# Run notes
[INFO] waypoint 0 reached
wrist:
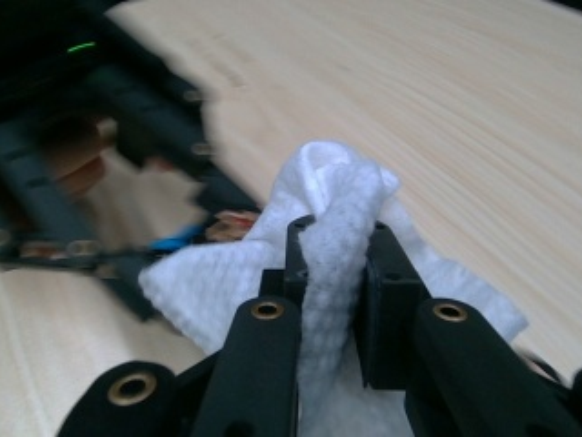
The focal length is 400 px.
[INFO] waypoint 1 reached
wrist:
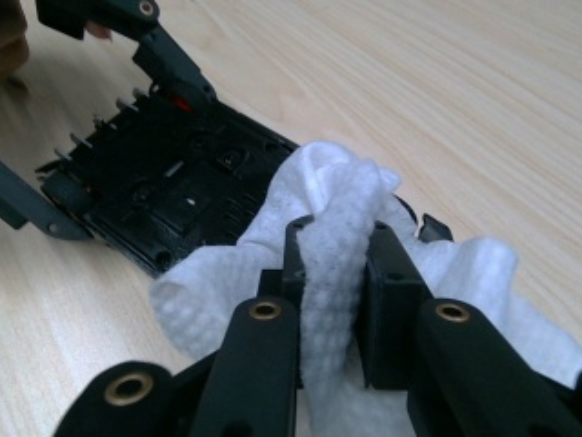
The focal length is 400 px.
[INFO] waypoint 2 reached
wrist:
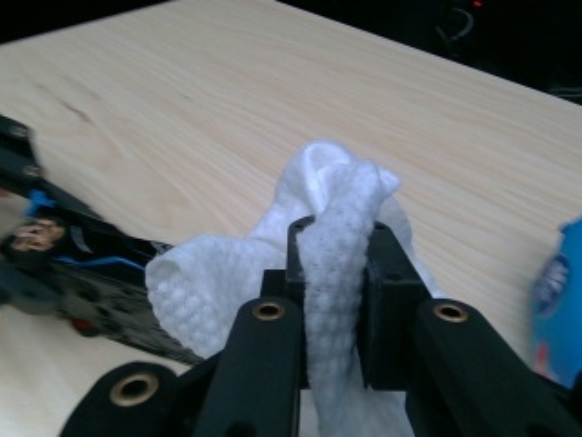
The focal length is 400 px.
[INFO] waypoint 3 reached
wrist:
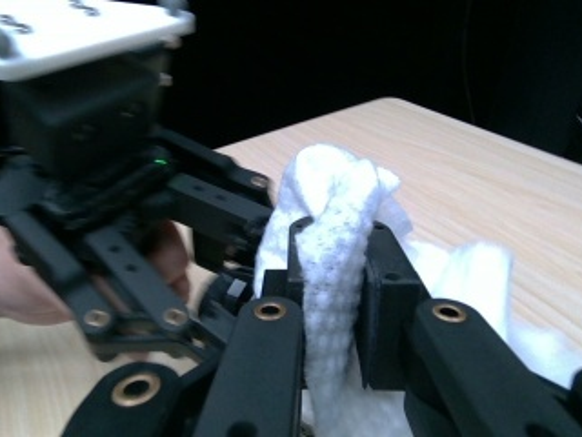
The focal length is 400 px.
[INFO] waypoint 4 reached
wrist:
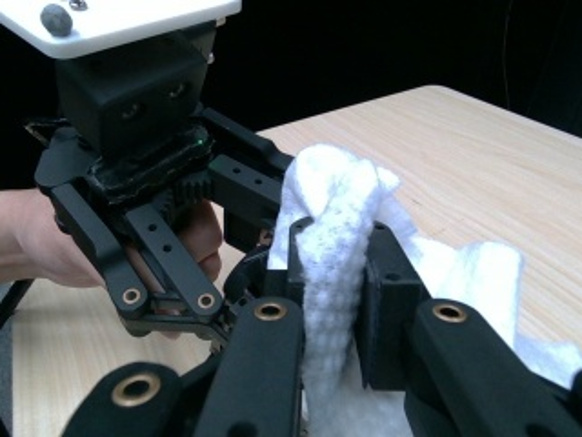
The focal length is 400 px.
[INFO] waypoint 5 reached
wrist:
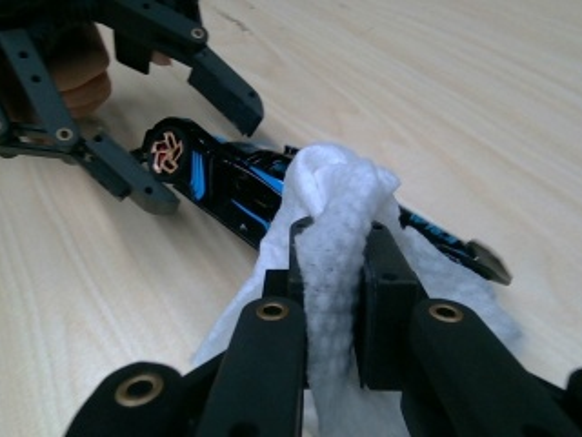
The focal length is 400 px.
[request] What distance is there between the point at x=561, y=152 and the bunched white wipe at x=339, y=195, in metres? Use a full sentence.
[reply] The distance of the point at x=561, y=152 from the bunched white wipe at x=339, y=195 is about 0.176 meters.
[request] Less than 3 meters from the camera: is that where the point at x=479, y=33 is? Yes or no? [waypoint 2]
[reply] yes
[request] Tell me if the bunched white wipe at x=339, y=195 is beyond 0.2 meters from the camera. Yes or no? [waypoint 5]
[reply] no
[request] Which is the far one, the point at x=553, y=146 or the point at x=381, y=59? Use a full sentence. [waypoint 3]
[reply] Of the two, the point at x=553, y=146 and the point at x=381, y=59, the farther is the point at x=553, y=146.
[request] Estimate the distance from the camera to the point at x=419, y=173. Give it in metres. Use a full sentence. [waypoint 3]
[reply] The camera sees the point at x=419, y=173 at a depth of 0.447 meters.
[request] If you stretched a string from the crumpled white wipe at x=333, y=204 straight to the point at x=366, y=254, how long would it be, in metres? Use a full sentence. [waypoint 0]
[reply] From the crumpled white wipe at x=333, y=204 to the point at x=366, y=254 it is 0.014 meters.
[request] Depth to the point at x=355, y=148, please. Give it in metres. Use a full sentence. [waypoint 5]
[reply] The distance between the camera and the point at x=355, y=148 comes out to 0.223 meters.
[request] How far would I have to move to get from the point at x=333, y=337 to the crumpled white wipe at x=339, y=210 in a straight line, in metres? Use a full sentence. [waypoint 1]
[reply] A straight line from the point at x=333, y=337 to the crumpled white wipe at x=339, y=210 would be 0.026 meters long.
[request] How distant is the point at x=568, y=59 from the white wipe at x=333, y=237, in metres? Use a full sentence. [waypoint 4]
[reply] The Euclidean distance from the white wipe at x=333, y=237 to the point at x=568, y=59 measures 1.609 meters.
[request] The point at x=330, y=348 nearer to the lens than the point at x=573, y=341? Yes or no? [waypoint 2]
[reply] yes
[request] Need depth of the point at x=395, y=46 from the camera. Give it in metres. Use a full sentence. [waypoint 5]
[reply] The picture puts the point at x=395, y=46 at a depth of 0.283 meters.
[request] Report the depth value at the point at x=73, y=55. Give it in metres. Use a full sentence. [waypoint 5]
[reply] The picture puts the point at x=73, y=55 at a depth of 0.198 meters.
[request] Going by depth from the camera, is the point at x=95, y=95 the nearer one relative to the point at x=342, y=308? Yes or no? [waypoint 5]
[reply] no
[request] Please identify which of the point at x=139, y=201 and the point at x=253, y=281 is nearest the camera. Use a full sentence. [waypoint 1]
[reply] Out of the point at x=139, y=201 and the point at x=253, y=281, closest to the camera is the point at x=253, y=281.
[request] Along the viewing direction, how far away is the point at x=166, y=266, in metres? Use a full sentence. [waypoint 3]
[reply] Relative to the camera, the point at x=166, y=266 sits at a depth of 0.175 meters.
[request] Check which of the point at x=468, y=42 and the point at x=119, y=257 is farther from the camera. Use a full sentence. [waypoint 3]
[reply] Of the two, the point at x=468, y=42 and the point at x=119, y=257, the farther is the point at x=468, y=42.
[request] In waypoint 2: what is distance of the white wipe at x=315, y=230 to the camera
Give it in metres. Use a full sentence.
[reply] The z-distance from the camera to the white wipe at x=315, y=230 is 0.090 meters.
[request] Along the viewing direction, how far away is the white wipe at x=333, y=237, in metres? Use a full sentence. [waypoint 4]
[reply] The camera is separated from the white wipe at x=333, y=237 by 0.079 meters.
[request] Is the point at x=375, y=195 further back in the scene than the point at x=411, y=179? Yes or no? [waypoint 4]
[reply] no
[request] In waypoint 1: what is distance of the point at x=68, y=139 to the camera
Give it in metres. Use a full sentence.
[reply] Relative to the camera, the point at x=68, y=139 sits at a depth of 0.191 meters.
